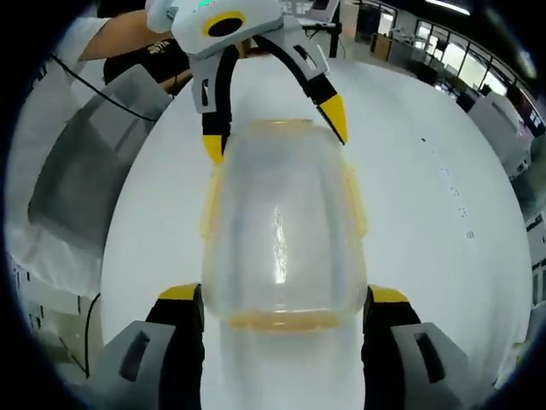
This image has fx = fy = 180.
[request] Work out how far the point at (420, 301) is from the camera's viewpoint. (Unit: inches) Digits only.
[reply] 5.6
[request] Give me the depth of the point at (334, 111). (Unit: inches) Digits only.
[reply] 5.3
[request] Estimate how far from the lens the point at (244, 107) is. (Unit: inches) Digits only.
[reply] 12.1
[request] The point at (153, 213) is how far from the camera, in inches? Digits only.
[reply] 8.1
